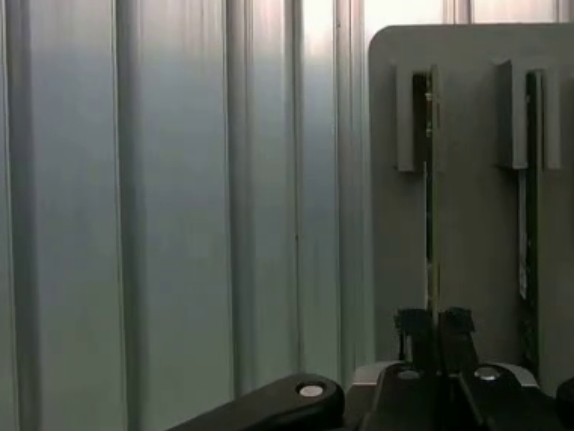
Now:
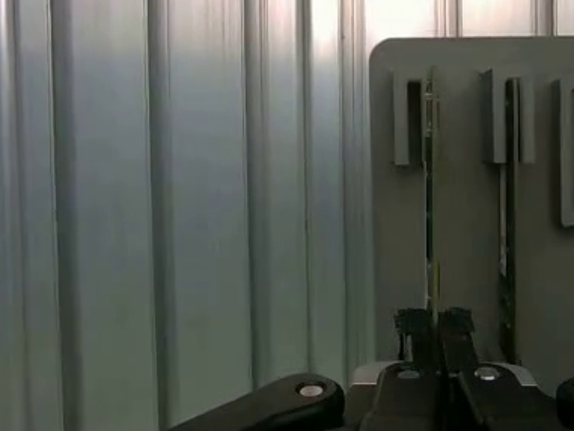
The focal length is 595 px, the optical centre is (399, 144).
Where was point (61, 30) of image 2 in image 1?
[17, 17]
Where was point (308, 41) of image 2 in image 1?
[298, 29]
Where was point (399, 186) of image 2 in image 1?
[404, 193]
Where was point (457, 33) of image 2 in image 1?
[468, 20]
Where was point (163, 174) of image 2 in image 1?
[134, 180]
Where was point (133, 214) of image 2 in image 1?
[99, 227]
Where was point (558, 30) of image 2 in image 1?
out of view
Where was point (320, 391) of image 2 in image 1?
on the gripper
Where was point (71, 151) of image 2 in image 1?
[29, 155]
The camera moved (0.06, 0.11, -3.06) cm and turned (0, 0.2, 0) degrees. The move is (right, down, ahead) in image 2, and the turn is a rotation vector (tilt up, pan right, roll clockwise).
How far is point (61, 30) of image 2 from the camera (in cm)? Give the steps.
Match in image 1: (17, 17)
Lens distortion: small
Corrected for the turn = (17, 17) rotated by (0, -0.2, 0) degrees = (14, 17)
Disparity in x = 14 - 61 = -47 px
Pixels from centre = 14 - 399 = -385 px
Depth = (focal length × move right - pixels from centre × move ahead) / disparity = (595 × 0.06 - (-385) × (-3.06)) / (-47) = (35.7 - 1178.1) / (-47) = -1142.4 / (-47) = 24.3 cm
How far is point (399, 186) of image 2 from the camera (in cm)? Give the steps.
Match in image 1: (404, 193)
Lens distortion: small
Corrected for the turn = (404, 193) rotated by (0, -0.2, 0) degrees = (402, 193)
Disparity in y = 193 - 186 = 7 px, too small to triangulate
Depth ≈ 23.9 cm
